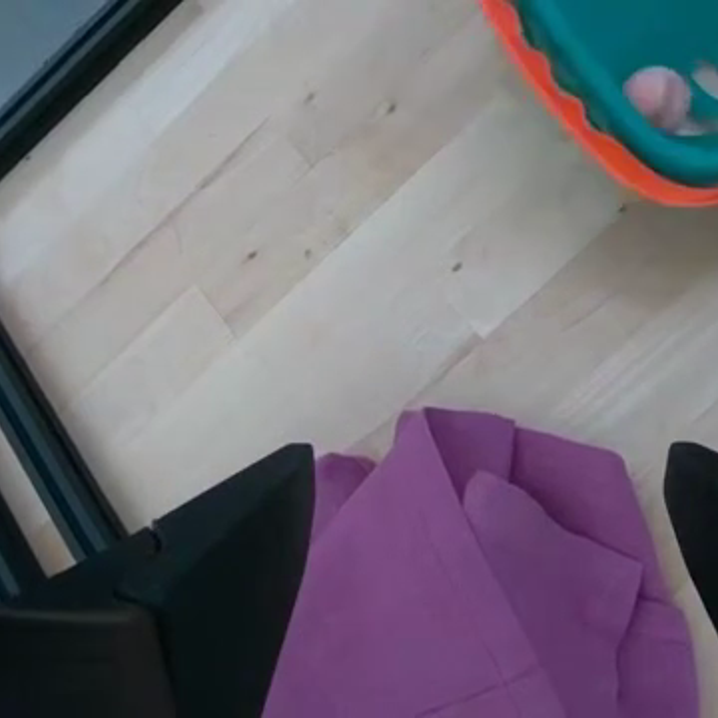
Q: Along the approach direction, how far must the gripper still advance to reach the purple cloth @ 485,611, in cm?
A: 8.8
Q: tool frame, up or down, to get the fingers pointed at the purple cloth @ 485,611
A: down
